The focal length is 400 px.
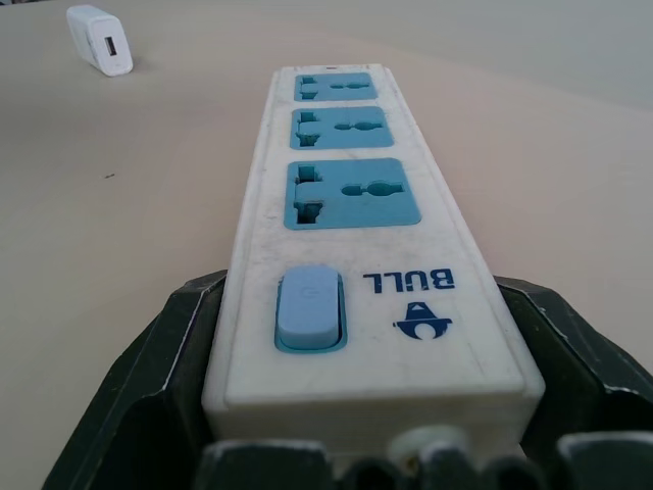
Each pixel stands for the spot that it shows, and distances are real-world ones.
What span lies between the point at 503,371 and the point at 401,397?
17mm

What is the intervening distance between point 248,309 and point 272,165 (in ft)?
0.174

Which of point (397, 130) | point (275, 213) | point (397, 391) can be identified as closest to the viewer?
point (397, 391)

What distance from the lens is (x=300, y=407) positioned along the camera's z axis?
0.061 meters

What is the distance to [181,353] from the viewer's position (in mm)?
63

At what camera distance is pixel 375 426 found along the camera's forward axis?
0.210 ft

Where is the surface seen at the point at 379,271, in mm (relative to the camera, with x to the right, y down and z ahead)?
(11, 5, 78)

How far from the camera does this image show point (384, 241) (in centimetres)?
8.4

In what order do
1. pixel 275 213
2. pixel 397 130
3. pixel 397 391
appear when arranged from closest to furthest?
pixel 397 391 → pixel 275 213 → pixel 397 130

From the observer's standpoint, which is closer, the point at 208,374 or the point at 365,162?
the point at 208,374

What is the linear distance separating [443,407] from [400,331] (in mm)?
14

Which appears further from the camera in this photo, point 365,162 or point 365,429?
point 365,162

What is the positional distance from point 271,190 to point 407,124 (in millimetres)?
58

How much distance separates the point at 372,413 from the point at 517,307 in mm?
35

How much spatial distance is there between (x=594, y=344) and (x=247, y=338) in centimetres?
5.6

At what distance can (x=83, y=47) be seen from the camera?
0.280 meters

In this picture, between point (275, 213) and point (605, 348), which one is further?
point (275, 213)

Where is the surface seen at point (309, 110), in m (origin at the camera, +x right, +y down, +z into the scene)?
(-0.005, -0.047, 0.142)

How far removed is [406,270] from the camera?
0.256 feet

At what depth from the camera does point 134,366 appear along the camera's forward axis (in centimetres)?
6.2

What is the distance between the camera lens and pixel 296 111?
0.464 feet

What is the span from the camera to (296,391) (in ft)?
0.202

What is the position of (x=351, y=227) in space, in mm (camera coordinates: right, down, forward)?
(6, -4, 88)
